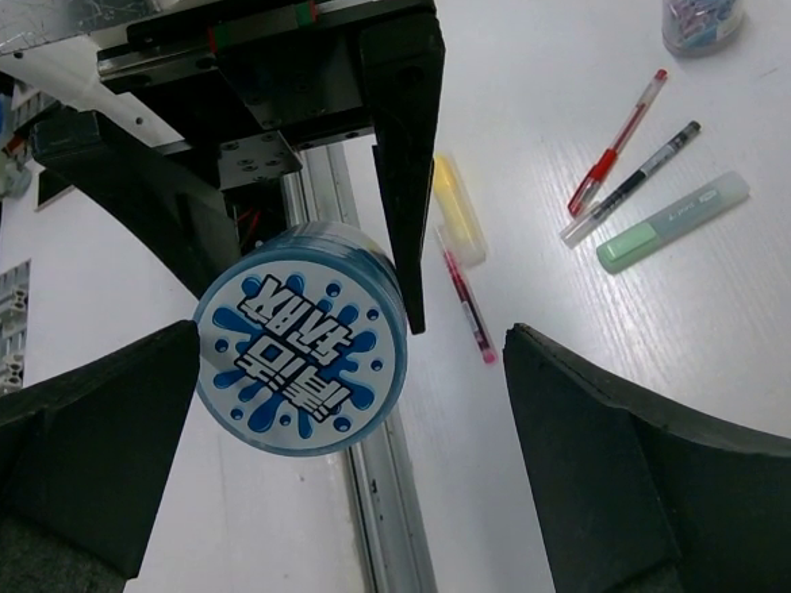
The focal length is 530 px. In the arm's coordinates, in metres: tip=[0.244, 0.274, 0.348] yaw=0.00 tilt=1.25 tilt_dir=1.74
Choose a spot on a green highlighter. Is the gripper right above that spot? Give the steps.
Green highlighter: pixel (726, 191)
Going straight down, the gripper lands at: (352, 334)
Gap right in the image ≈ 0.153 m
Gap up in the image ≈ 0.160 m
Image right, in the arm's axes = (cos(yaw), sin(yaw)) = (cos(0.00), sin(0.00)) = (1.000, 0.000)
Image up, in the arm's axes = (-sin(yaw), cos(yaw)) = (0.000, 1.000)
Move = gap right × image right + gap up × image up = 0.153 × (1.000, 0.000) + 0.160 × (0.000, 1.000) = (0.153, 0.160) m
Goal = tip + move = (0.244, 0.274) + (0.153, 0.160) = (0.397, 0.434) m
Length of the move = √(0.153² + 0.160²) = 0.221 m
Lined up (within 0.02 m)? 0.221 ≥ 0.02, so no
